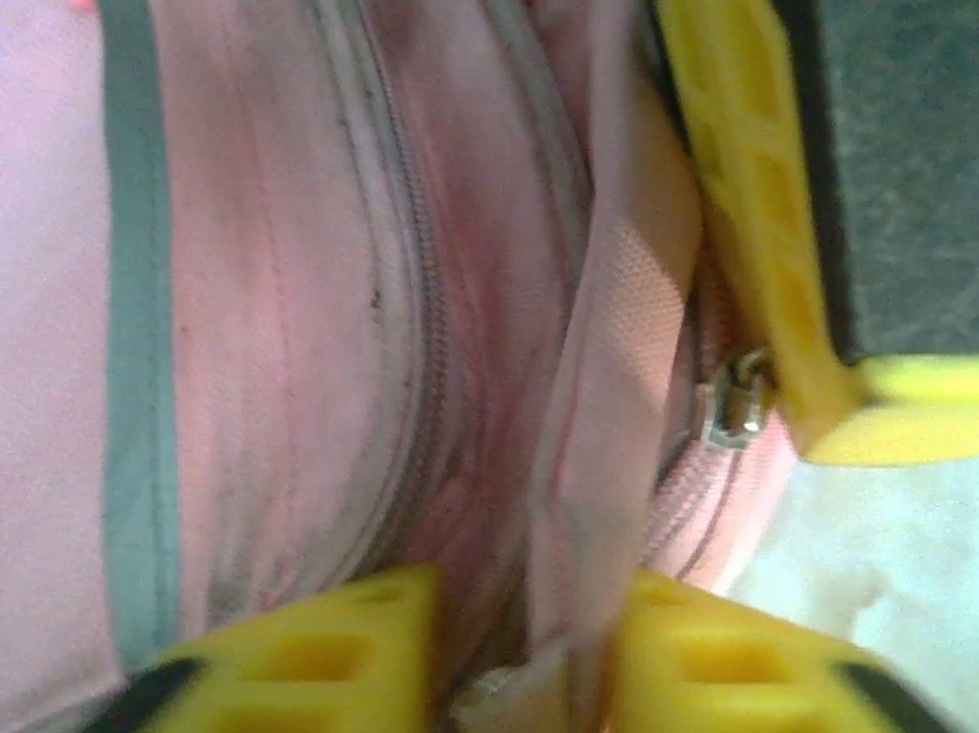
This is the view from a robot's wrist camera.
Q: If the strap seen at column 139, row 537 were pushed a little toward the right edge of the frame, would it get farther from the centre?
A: No.
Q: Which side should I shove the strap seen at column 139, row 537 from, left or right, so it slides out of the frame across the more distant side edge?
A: Left.
